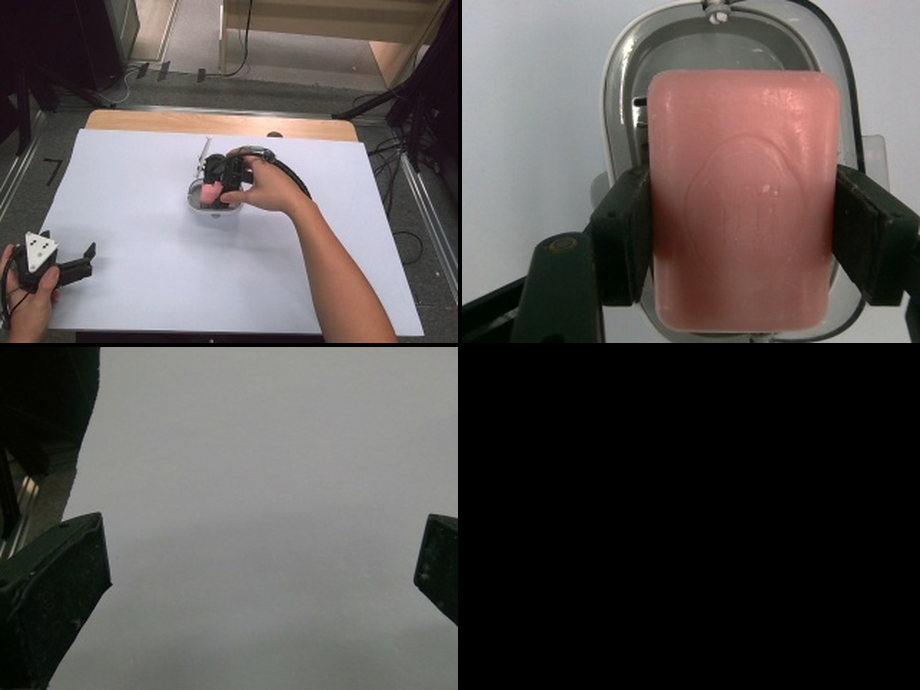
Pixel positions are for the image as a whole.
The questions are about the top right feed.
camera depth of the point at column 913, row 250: 62 millimeters
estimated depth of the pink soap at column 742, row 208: 74 millimeters
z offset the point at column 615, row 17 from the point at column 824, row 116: 82 millimeters
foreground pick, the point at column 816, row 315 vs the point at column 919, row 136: The point at column 816, row 315
